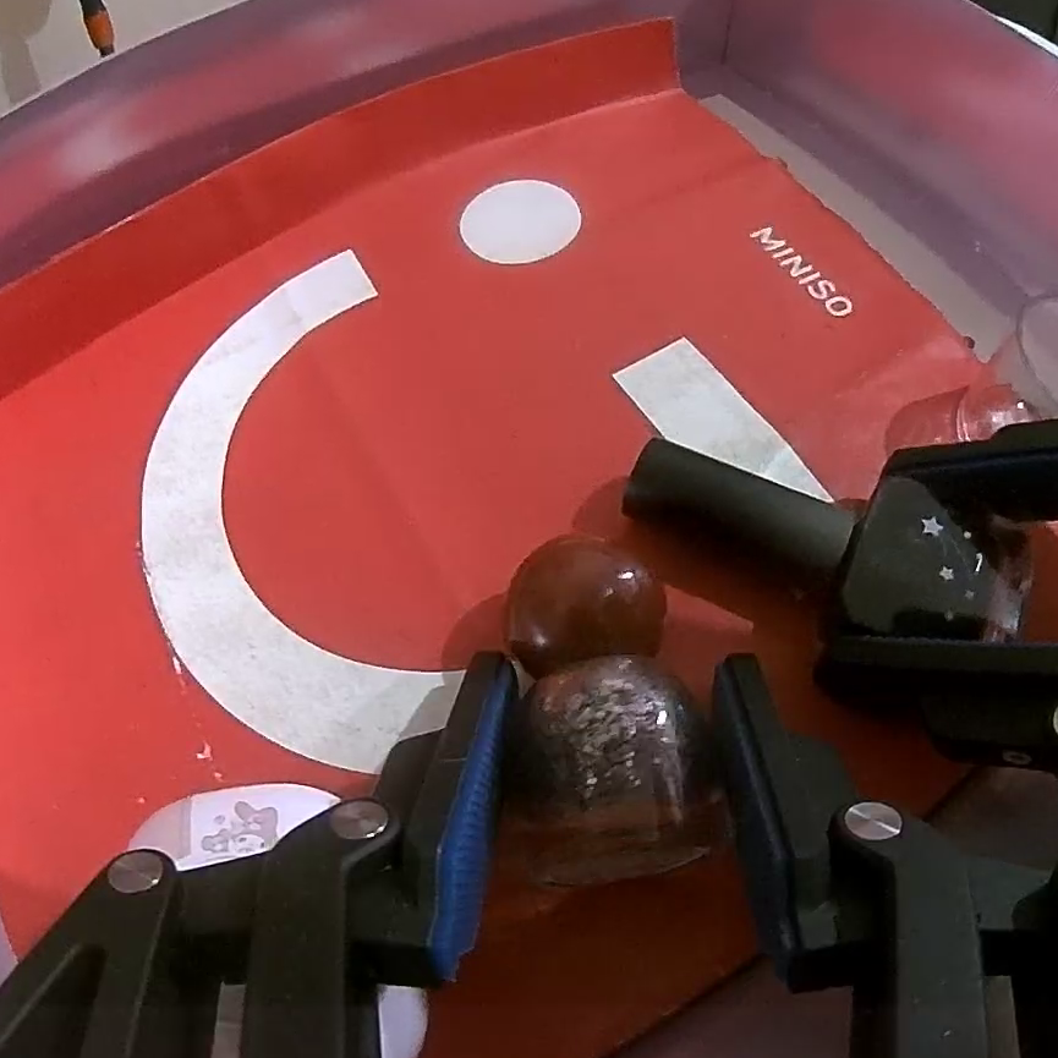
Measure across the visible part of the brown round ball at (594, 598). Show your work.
Physical span ≈ 2.5 cm
Endpoints: (503, 618), (661, 584)
Span in pixels = √((661 - 503)² + (618 - 584)²) = 162 px
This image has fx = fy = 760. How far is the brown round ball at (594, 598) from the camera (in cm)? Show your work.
Distance from the camera = focal length · physical span / span in pixels = 760 · 2.5 / 162 = 11.7 cm
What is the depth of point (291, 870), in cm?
6.6
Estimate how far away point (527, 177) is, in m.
0.198
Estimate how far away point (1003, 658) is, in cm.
9.7
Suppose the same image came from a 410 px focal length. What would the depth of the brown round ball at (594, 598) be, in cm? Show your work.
Distance from the camera = focal length · physical span / span in pixels = 410 · 2.5 / 162 = 6.3 cm
